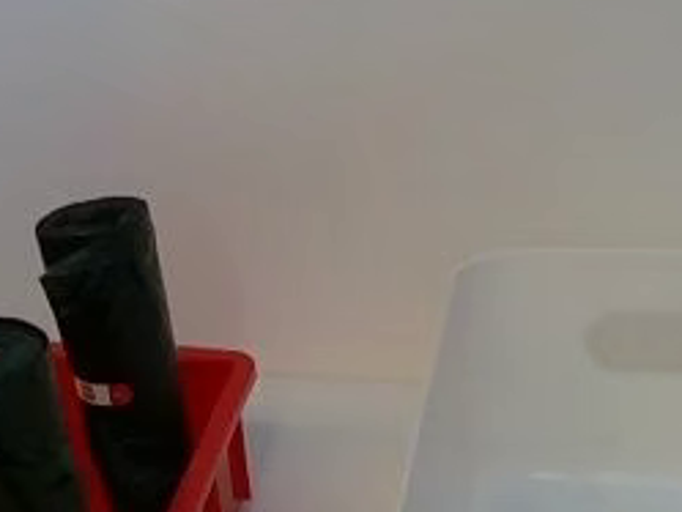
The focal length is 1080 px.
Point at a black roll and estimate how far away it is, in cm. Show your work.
Pixel: (97, 245)
Endpoints: (78, 382), (177, 363)
Apparent size = √((177 − 78)² + (382 − 363)²) = 101 px
Real size ≈ 4.3 cm
Depth = focal length × real size ÷ apparent size = 1080 × 4.3 ÷ 101 = 46.0 cm
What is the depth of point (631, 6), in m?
0.493
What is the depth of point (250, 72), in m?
0.554
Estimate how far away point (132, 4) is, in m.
0.555
